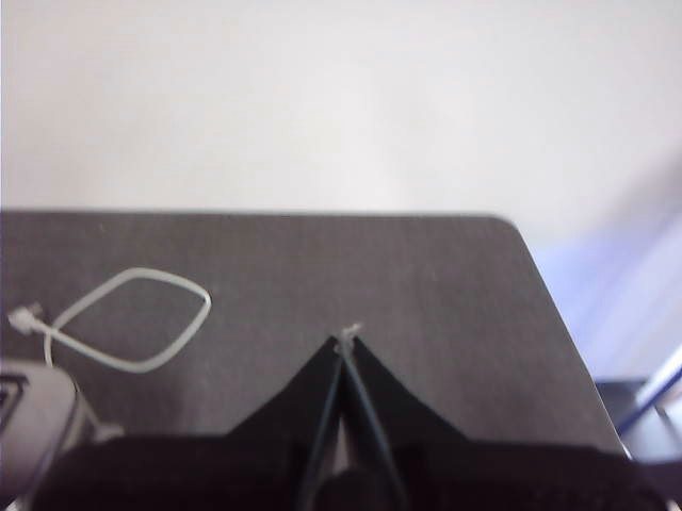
### Find the offset of the toaster at pixel (x=33, y=419) from the fingertip point, expressed in the gripper frame. Tell me briefly.
The toaster at pixel (x=33, y=419) is 0.261 meters left, 0.200 meters down and 0.207 meters forward.

